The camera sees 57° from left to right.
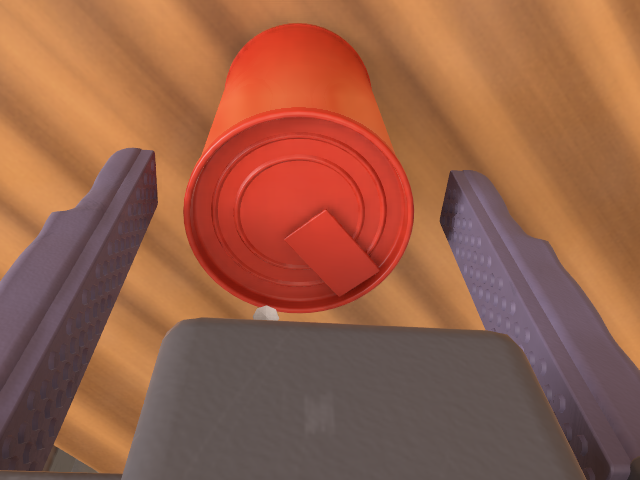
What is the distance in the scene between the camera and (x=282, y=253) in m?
0.157

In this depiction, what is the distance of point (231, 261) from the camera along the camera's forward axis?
0.158 metres

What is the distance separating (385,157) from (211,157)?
4.2cm

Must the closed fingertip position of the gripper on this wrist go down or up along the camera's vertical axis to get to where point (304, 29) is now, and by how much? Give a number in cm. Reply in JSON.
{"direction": "up", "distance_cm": 6.1}

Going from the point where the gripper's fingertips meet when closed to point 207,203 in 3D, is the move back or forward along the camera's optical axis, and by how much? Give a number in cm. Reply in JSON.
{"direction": "back", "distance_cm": 1.9}

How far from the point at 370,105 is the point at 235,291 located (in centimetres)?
6.4

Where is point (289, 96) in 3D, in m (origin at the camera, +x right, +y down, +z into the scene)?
(-0.007, -0.035, 0.146)

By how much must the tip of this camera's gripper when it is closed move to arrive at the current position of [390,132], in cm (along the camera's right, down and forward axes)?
(3.4, -2.9, 7.5)

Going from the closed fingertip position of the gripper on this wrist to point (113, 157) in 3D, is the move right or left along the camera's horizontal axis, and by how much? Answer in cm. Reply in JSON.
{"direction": "left", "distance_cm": 4.9}

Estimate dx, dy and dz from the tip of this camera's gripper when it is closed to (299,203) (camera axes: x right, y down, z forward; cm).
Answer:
(0.0, 0.6, -1.8)

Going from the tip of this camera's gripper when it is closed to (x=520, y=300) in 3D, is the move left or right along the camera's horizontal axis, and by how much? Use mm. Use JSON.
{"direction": "right", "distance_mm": 43}

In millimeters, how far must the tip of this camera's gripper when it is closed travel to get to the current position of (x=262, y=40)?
72

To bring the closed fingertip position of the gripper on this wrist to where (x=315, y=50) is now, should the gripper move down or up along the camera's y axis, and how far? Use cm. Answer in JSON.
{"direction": "up", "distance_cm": 4.5}

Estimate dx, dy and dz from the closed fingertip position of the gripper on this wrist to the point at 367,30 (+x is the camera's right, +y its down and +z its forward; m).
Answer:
(0.023, -0.063, 0.054)

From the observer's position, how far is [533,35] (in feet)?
0.736

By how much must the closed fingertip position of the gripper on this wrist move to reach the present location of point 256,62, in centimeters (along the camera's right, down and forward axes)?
(-1.5, -4.0, 1.7)

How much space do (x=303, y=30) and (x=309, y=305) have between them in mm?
104

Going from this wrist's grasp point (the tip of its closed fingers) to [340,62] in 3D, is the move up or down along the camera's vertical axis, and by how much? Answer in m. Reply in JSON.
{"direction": "up", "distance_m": 0.041}

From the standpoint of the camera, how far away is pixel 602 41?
0.226 m

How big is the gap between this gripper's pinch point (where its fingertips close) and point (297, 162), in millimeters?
24
